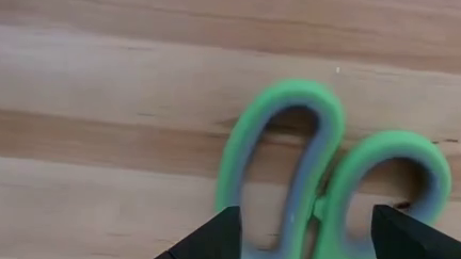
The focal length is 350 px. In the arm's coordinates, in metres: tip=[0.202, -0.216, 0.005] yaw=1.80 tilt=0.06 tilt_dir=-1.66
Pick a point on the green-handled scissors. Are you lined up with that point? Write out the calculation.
Green-handled scissors: pixel (316, 196)
Where the gripper would land: (312, 201)
Error right in the picture ~ 0.001 m
Error up in the picture ~ 0.002 m
Picture right, in the arm's axes = (cos(yaw), sin(yaw)) = (cos(1.80), sin(1.80)) = (-0.227, 0.974)
Picture up, in the arm's axes = (-sin(yaw), cos(yaw)) = (-0.974, -0.227)
Move = error right * picture right + error up * picture up = 0.001 * (-0.227, 0.974) + 0.002 * (-0.974, -0.227) = (-0.002, 0.001) m
New position = tip + move = (0.202, -0.216) + (-0.002, 0.001) = (0.200, -0.215) m
Length of the move = sqrt((-0.002)**2 + 0.001**2) = 0.002 m
Lined up (within 0.02 m)? 0.002 < 0.02, so yes
